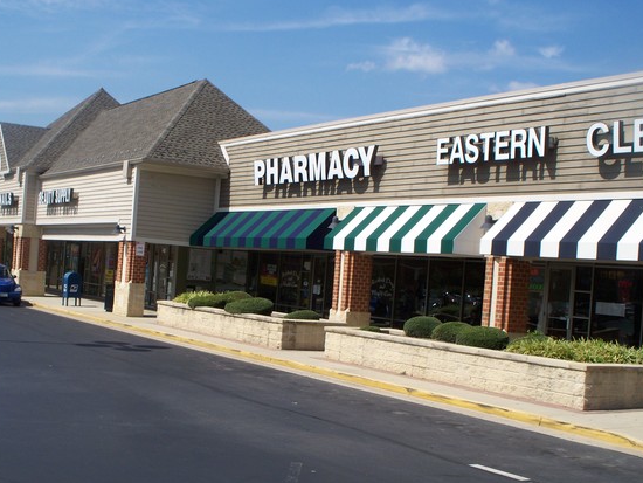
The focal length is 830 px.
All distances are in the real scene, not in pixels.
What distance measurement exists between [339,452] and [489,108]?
41.9 ft

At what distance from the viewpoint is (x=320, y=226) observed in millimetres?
24799

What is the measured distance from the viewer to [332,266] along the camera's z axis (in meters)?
28.0

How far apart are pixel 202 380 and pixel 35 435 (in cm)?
580

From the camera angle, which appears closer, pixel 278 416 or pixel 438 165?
pixel 278 416

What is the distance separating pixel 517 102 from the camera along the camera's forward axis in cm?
1997

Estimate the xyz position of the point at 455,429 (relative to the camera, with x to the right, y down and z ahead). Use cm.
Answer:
(195, 275, 1224)

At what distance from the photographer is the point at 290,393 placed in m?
14.5

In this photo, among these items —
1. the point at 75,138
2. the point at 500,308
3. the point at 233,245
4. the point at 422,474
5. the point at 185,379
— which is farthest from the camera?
the point at 75,138

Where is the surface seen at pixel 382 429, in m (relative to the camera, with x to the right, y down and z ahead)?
(0.86, 2.64, 11.68)

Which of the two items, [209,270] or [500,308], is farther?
[209,270]

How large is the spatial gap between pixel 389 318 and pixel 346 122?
20.1ft

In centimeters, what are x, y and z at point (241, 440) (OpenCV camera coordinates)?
(-99, 245, 1016)

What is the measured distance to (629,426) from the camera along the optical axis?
13152 millimetres

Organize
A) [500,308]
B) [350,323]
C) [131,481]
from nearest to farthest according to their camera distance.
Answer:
[131,481], [500,308], [350,323]

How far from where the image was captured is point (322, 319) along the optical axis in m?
23.0

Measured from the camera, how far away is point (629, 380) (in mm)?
14780

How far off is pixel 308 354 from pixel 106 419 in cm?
1020

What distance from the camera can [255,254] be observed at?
31.4m

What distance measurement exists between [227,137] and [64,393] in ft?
69.2

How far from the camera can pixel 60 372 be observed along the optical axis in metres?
14.8

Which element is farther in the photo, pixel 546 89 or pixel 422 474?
pixel 546 89

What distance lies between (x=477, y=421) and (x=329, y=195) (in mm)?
13330
